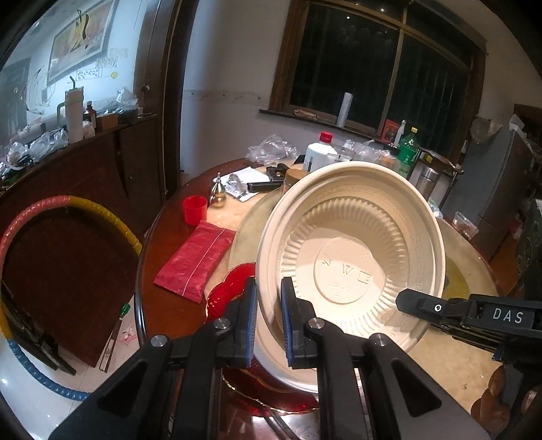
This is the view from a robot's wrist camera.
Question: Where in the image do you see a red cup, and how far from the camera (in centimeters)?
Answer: (195, 210), 40.3 centimetres

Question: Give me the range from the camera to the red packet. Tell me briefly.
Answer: The camera is 32.8 centimetres from the red packet.

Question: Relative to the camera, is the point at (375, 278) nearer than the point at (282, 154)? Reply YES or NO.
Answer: YES.

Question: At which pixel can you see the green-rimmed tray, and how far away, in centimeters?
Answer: I can't spot any green-rimmed tray.

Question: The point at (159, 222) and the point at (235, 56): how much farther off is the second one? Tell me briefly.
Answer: by 77.4 centimetres

